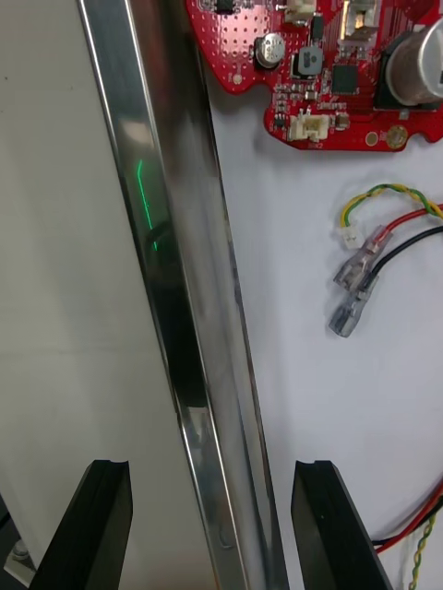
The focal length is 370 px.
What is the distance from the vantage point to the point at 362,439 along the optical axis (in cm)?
13.9

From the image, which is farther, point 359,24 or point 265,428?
point 265,428

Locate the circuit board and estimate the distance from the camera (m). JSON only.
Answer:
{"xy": [341, 64], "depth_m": 0.090}

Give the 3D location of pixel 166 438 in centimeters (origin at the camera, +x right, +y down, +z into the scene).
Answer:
(-1.9, 5.9, 14.9)

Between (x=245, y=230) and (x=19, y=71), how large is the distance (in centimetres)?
8.0

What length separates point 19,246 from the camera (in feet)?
0.406

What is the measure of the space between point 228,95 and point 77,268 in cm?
7.3

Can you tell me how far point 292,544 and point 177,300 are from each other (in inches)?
5.43

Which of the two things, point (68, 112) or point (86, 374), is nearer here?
point (68, 112)

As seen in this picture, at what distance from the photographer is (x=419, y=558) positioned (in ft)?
0.501

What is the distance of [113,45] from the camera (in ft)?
0.242

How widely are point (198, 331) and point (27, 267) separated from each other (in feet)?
0.233

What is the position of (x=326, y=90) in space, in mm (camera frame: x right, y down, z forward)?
(29, -52, 92)

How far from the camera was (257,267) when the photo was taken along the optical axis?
11.8 cm

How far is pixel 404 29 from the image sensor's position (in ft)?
0.291

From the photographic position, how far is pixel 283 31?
0.285ft

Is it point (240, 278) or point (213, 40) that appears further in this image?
point (240, 278)

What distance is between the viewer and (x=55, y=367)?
0.141m
